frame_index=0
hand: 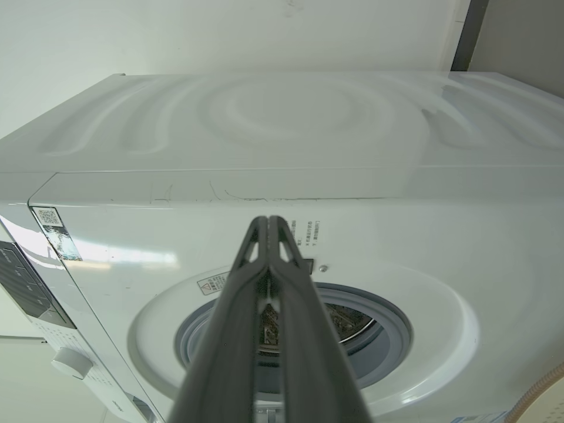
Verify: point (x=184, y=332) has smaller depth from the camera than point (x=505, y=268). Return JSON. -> {"answer": false}
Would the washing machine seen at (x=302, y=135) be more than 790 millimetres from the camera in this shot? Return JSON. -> {"answer": false}
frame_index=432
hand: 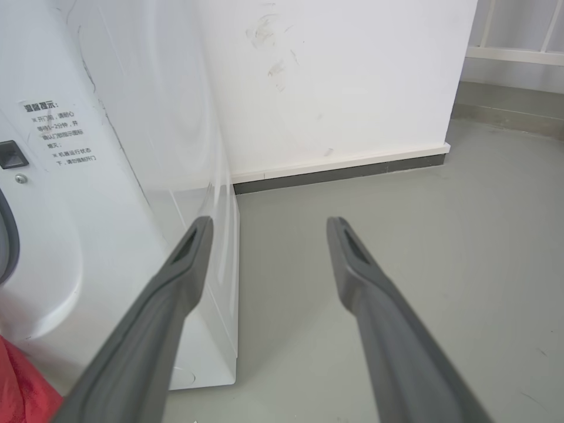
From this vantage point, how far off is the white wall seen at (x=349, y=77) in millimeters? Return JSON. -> {"answer_mm": 773}
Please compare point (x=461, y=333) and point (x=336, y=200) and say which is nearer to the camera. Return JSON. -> {"answer": "point (x=461, y=333)"}
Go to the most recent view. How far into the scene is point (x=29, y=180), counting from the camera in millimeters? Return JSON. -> {"answer_mm": 233}
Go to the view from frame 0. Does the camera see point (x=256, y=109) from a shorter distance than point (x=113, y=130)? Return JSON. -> {"answer": false}
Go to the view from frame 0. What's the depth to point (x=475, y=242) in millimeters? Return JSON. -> {"answer_mm": 280}
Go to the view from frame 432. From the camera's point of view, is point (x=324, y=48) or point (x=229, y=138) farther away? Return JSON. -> {"answer": "point (x=229, y=138)"}
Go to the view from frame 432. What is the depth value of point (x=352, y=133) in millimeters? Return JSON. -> {"answer_mm": 875}
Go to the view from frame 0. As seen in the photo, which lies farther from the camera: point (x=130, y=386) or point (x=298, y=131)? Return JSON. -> {"answer": "point (x=130, y=386)"}
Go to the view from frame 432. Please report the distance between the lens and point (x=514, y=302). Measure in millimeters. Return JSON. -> {"answer_mm": 596}
